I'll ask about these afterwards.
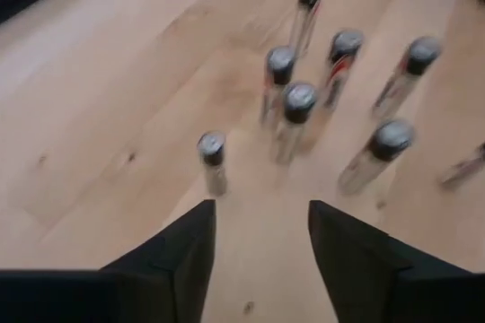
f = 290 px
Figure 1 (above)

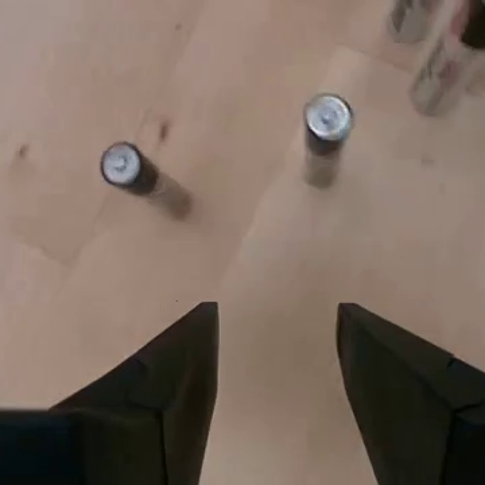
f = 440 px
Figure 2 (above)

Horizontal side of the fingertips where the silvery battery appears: right
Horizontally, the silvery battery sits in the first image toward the right.
